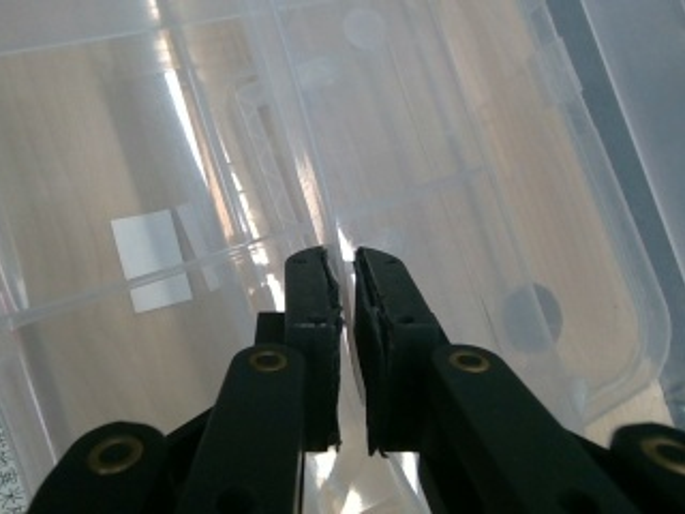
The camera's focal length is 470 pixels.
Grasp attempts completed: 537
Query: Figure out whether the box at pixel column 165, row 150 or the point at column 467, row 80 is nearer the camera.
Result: The box at pixel column 165, row 150 is closest.
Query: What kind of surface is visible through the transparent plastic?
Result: A light, wood-like surface
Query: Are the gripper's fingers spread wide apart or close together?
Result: The gripper's fingers are close together.
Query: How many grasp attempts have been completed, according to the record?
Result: 537 grasp attempts
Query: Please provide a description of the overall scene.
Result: A black two-fingered gripper with brass-coloured rings at its joints extends into view from the bottom of the photo. Beyond it is transparent plastic container material with divided sections and bright reflections, seen over a light wood-like surface. A small white rectangular piece is visible on the left, and a round greyish spot is visible on the right.
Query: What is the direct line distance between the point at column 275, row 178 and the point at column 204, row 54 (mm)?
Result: I'd say 85 mm.
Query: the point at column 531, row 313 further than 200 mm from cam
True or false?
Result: true
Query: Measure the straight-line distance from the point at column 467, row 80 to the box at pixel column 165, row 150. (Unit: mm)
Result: Straight line: 209 mm.
